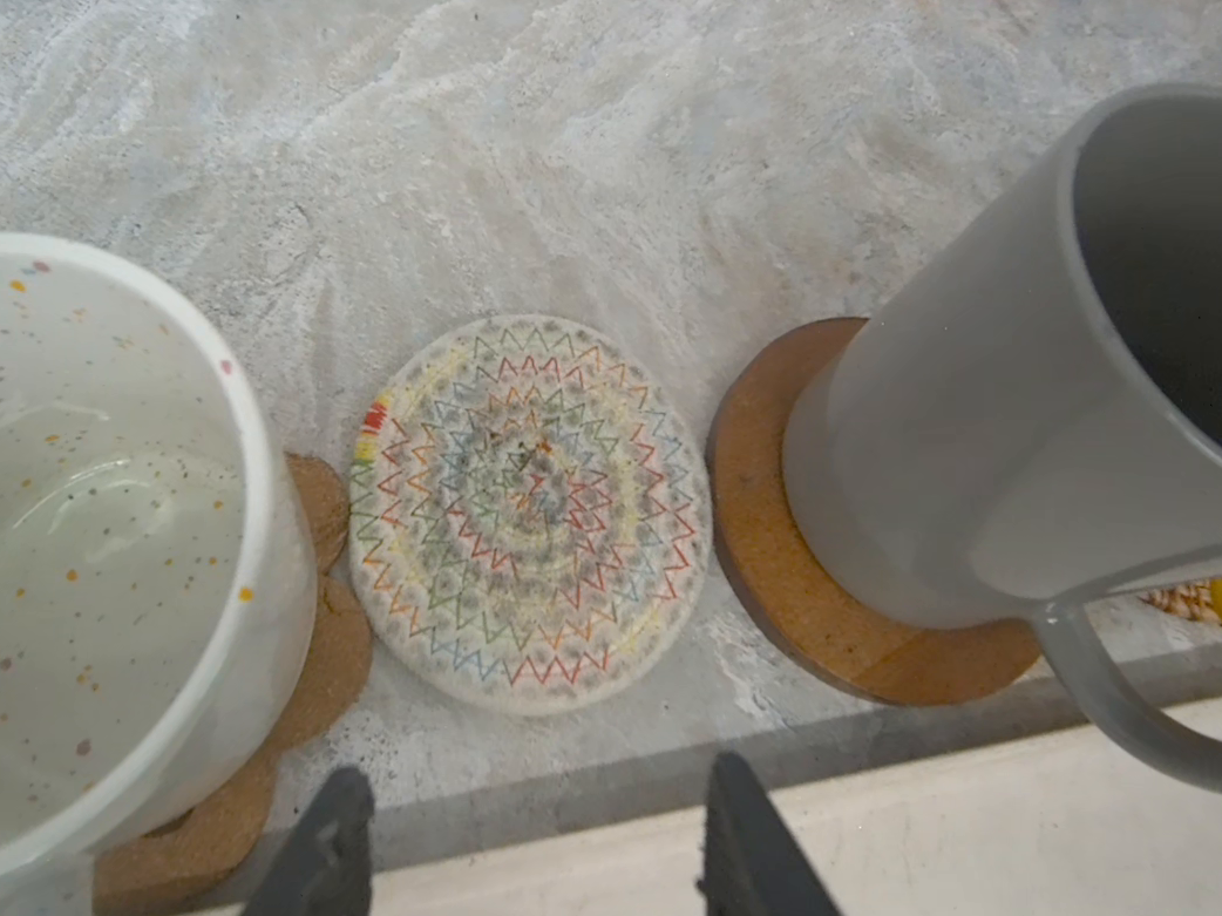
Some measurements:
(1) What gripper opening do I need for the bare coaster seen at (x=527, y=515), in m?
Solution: roughly 0.099 m
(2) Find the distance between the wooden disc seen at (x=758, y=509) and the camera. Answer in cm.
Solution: roughly 22.6 cm
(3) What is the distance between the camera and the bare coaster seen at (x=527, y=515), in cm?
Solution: roughly 22.1 cm
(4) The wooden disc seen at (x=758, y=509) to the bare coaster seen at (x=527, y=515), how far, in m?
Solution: roughly 0.066 m
